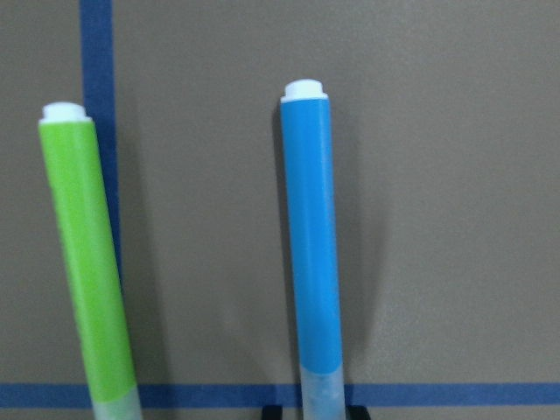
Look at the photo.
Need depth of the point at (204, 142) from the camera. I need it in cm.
It's 13.8 cm away.
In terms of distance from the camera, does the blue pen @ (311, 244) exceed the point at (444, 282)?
nope
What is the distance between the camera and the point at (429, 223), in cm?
Looks like 14.8 cm.
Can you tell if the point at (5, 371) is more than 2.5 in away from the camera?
yep
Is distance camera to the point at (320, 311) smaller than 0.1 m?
nope
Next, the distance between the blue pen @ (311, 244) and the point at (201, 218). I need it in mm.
Around 40 mm.
